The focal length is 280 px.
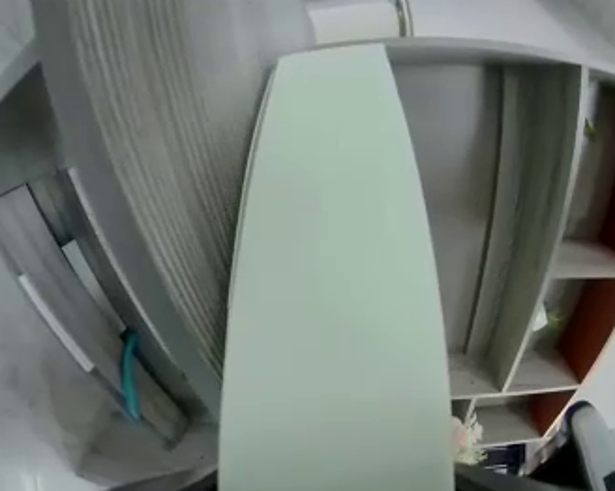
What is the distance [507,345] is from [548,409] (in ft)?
1.12

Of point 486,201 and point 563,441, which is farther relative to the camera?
point 486,201

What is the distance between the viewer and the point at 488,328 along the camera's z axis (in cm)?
54.5

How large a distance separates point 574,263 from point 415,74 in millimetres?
395

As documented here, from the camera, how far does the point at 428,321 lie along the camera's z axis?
8.9 cm

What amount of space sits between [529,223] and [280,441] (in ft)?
1.70

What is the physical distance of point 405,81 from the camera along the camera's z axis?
1.356 ft

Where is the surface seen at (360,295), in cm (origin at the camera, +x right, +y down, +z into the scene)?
(1.8, 1.7, 9.5)

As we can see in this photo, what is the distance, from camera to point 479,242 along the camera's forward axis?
1.612 feet

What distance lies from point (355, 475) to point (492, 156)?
1.696 ft

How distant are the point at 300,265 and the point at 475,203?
1.564 ft

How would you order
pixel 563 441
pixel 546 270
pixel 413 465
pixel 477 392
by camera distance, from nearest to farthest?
pixel 413 465 < pixel 563 441 < pixel 546 270 < pixel 477 392

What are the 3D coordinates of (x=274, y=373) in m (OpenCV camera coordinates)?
(-0.011, 0.039, 0.081)

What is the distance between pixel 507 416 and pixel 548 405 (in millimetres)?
137

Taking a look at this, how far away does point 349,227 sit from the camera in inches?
4.28

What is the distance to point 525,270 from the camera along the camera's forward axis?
0.42m

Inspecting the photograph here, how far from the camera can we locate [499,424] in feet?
1.98

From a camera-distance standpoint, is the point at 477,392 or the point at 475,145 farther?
the point at 477,392

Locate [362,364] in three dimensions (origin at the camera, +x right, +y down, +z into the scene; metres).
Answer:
(0.017, 0.037, 0.082)

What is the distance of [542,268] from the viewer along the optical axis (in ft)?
1.20

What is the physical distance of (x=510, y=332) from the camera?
460 mm

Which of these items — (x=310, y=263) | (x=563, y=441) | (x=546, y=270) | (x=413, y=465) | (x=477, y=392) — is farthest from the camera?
(x=477, y=392)

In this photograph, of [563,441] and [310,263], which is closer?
[310,263]
